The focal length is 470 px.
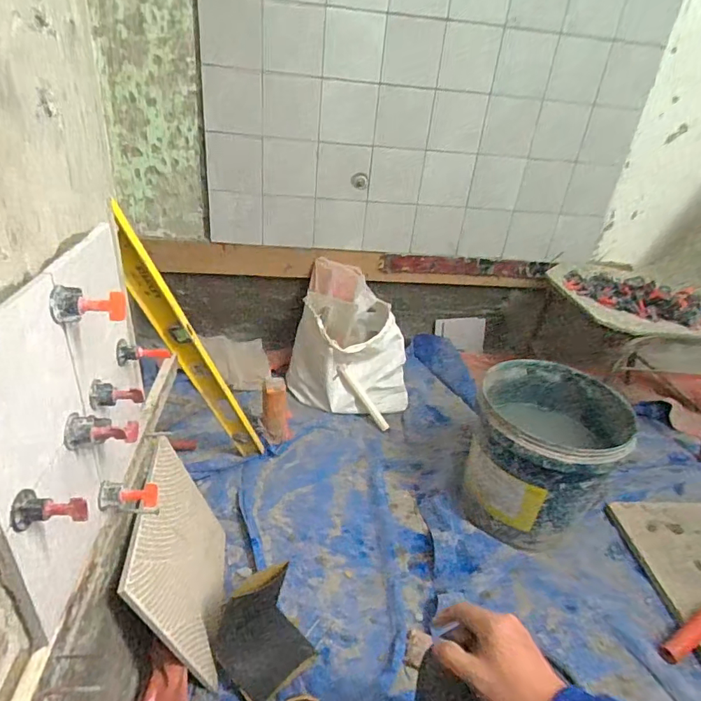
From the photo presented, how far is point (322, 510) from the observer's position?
3.585 ft

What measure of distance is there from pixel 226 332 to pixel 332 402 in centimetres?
47.9

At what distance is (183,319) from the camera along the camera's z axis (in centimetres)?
83.2

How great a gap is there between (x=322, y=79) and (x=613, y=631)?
55.35 inches

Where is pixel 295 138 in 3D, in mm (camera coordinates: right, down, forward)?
(-152, -583, 1303)

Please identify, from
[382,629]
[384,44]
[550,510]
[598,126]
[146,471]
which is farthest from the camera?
[598,126]

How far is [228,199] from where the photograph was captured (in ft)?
4.54

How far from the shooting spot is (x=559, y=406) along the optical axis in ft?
3.75

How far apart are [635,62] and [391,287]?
0.91 meters

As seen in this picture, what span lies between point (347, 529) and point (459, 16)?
1276 mm

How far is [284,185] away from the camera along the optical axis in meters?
1.37

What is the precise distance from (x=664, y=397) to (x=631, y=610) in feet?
2.49

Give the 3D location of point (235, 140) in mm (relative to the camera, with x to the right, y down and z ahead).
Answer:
(-316, -576, 1300)

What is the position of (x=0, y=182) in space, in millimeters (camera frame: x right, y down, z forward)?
(-270, -129, 365)

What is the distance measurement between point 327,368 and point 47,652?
944 millimetres

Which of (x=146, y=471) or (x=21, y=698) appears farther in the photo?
(x=146, y=471)

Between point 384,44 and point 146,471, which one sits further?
point 384,44

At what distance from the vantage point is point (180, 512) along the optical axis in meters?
0.80

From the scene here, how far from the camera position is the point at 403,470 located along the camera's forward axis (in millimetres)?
1215

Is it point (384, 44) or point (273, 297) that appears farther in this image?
point (273, 297)

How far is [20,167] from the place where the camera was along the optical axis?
15.40 inches

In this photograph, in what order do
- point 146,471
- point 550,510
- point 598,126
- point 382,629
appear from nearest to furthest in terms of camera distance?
point 146,471 < point 382,629 < point 550,510 < point 598,126

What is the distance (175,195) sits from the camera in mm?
1367
